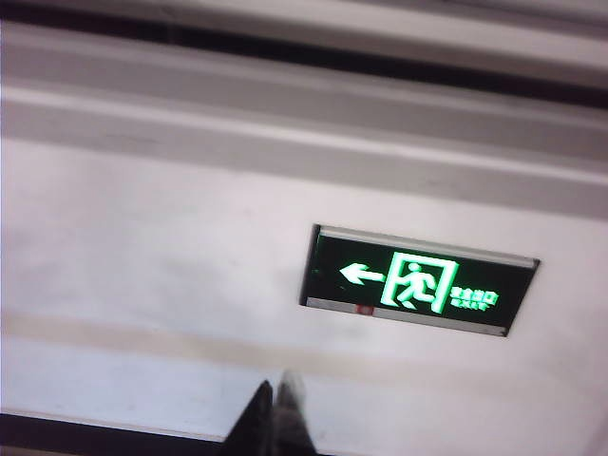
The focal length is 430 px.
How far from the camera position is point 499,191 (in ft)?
2.077

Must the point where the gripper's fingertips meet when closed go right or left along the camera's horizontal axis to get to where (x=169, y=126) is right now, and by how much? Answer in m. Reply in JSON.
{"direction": "left", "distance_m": 0.188}

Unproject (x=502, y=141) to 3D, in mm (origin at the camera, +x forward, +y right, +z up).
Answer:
(603, 268, 119)

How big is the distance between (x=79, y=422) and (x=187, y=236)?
0.500m

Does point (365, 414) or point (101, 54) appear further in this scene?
point (365, 414)

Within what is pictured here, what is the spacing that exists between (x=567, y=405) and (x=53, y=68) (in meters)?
1.002

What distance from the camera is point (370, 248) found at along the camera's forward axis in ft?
2.206

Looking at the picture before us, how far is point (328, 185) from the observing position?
637 millimetres

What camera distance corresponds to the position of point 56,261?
27.93 inches

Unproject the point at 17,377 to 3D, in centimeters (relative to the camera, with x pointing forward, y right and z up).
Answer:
(82.6, -55.8, -28.9)

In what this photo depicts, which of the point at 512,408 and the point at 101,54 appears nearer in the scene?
the point at 101,54

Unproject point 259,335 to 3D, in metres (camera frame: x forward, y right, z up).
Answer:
(0.757, -0.087, -0.191)

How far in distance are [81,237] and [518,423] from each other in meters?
0.843

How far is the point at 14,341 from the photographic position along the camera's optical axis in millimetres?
787

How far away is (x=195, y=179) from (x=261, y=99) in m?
0.155

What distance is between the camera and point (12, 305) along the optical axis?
75.1 centimetres

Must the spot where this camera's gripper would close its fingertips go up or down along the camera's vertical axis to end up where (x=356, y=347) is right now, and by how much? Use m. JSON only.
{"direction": "down", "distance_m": 0.174}

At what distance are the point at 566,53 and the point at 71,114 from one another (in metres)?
0.641

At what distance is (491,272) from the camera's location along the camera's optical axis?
0.682 metres

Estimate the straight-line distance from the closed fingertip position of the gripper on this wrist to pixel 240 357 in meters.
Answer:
0.721

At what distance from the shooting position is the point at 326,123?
0.600 meters

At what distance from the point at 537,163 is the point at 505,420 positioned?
497 millimetres

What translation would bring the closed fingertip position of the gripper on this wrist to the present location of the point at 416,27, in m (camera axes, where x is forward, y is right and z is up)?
(0.391, 0.129, 0.261)

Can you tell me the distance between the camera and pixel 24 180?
2.143 ft
